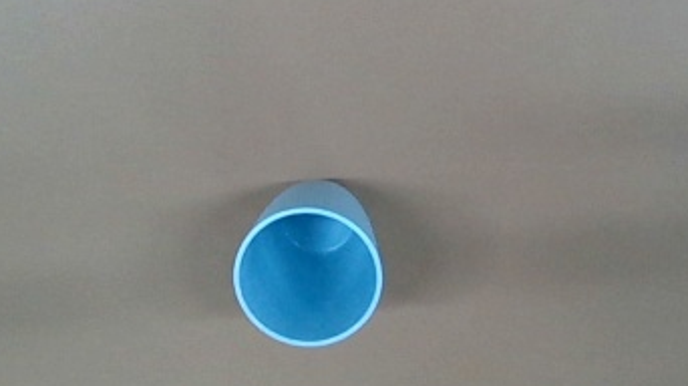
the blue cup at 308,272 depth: 495mm
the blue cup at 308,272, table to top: 101mm
